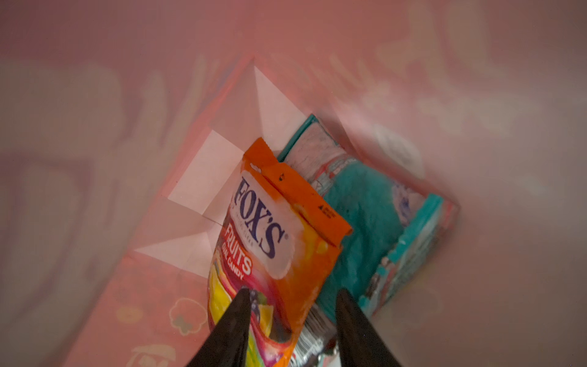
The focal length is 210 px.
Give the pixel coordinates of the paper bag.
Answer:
(143, 143)

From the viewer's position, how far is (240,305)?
0.081 meters

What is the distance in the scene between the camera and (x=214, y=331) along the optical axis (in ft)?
0.224

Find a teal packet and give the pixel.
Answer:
(358, 209)

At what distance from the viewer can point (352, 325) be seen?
0.233ft

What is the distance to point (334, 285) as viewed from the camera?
0.399 feet

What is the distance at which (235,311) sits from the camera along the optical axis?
7.7cm

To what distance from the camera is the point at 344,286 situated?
0.384 feet
